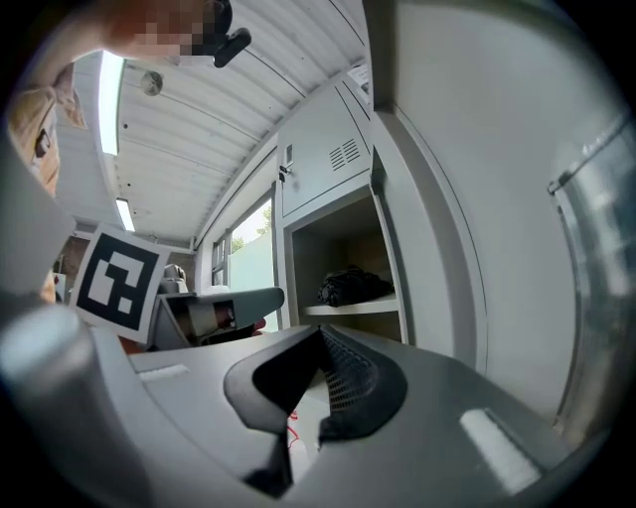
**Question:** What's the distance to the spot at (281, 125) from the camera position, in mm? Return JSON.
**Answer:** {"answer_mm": 1165}

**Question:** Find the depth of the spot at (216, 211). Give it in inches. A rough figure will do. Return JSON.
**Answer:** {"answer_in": 87}

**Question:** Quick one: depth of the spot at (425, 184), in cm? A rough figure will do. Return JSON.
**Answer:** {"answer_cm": 9}

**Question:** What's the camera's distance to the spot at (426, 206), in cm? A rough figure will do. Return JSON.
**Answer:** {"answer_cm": 9}

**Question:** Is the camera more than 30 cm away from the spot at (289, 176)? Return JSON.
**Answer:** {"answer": true}

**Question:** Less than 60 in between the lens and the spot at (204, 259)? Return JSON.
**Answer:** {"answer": false}

